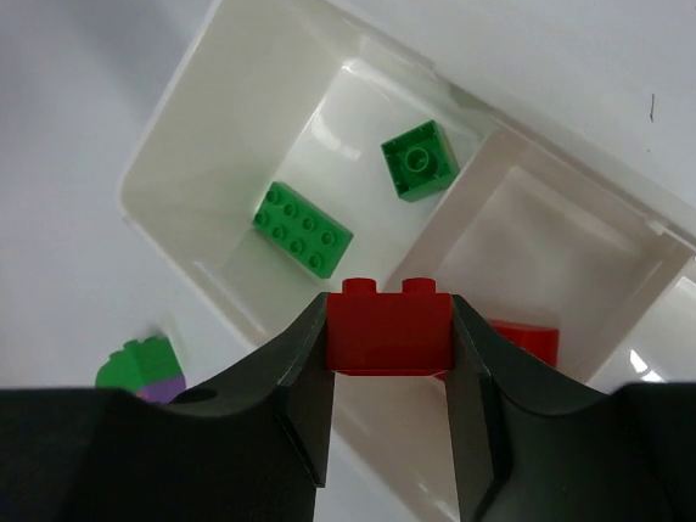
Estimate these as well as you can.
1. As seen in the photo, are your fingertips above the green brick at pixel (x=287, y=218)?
No.
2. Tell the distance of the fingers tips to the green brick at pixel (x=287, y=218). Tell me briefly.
0.158m from the fingertips.
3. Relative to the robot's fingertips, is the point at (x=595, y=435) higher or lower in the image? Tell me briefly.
The point at (x=595, y=435) is lower in the image.
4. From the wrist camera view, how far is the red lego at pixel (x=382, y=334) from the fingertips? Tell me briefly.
My estimate: 0.031m.
